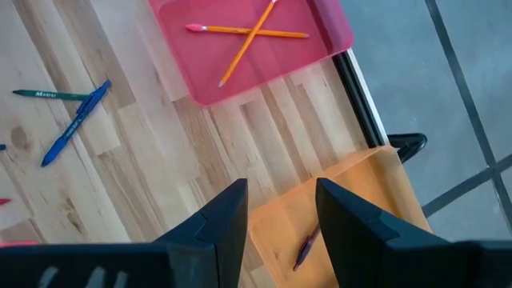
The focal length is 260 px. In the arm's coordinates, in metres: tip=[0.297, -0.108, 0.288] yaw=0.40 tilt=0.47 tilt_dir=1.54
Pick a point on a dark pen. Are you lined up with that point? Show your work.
Dark pen: pixel (307, 246)
Going straight down, the gripper lands at: (228, 169)
Gap right in the image ≈ 0.129 m
Gap up in the image ≈ -0.125 m
Image right, in the arm's axes = (cos(yaw), sin(yaw)) = (cos(0.40), sin(0.40)) = (0.921, 0.389)
Image up, in the arm's axes = (-sin(yaw), cos(yaw)) = (-0.389, 0.921)
Move = gap right · image right + gap up · image up = 0.129 · (0.921, 0.389) + (-0.125) · (-0.389, 0.921) = (0.167, -0.065) m
Target = tip + move = (0.297, -0.108) + (0.167, -0.065) = (0.464, -0.173) m
Distance to move = √(0.167² + (-0.065)²) = 0.179 m
Lined up (within 0.02 m)? 0.179 ≥ 0.02, so no
